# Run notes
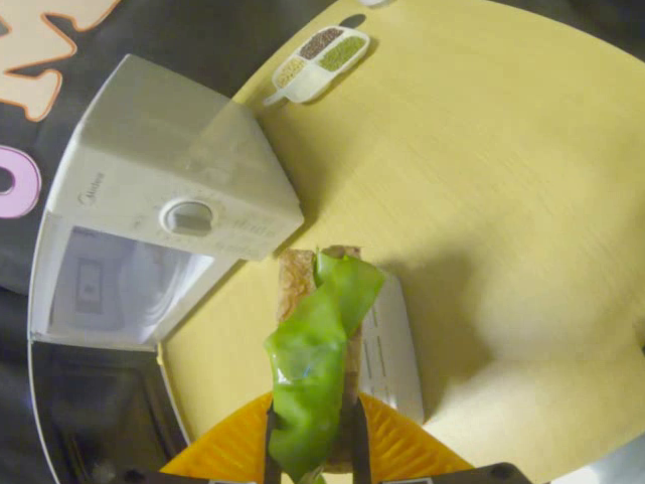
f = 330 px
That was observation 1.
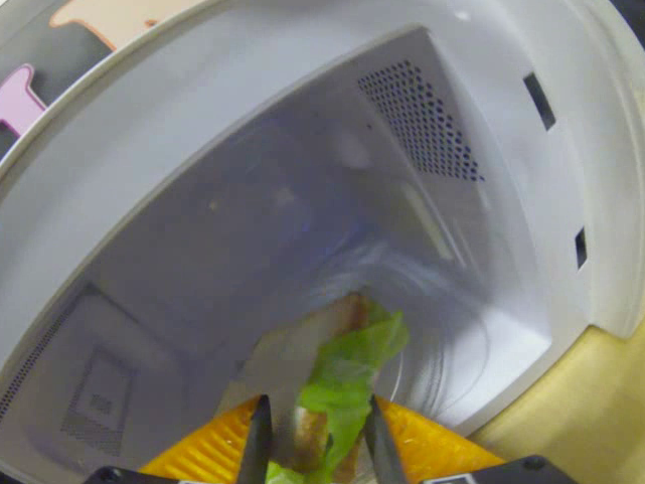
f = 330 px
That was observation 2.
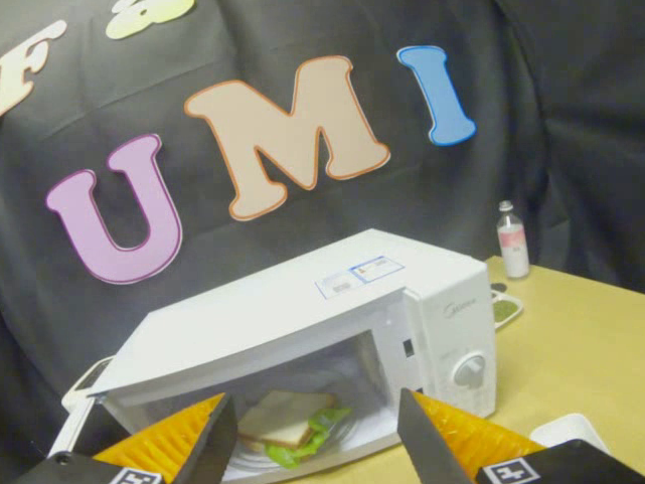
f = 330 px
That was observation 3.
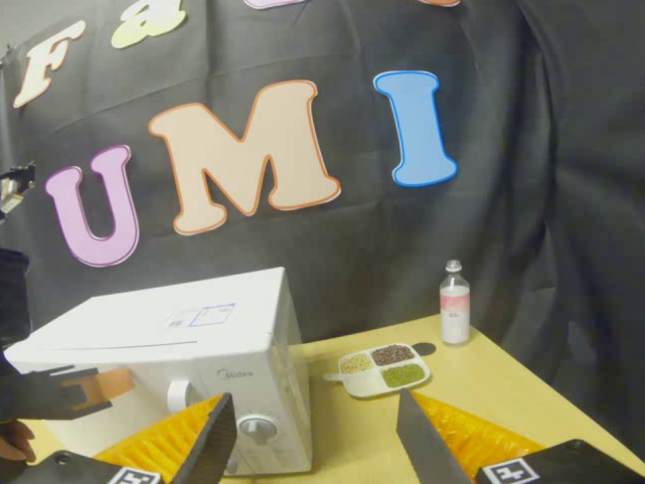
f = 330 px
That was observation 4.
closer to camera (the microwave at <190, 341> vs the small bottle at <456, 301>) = microwave
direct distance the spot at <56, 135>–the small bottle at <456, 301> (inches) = 40.6
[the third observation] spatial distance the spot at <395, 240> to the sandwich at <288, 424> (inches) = 12.2
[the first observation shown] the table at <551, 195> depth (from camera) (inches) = 7.5
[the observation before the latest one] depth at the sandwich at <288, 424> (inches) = 13.4
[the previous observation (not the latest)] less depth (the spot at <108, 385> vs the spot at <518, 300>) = spot at <108, 385>
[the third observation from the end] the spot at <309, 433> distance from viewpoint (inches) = 4.1
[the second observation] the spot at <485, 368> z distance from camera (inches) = 6.0
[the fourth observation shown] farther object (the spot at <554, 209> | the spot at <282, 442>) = spot at <554, 209>
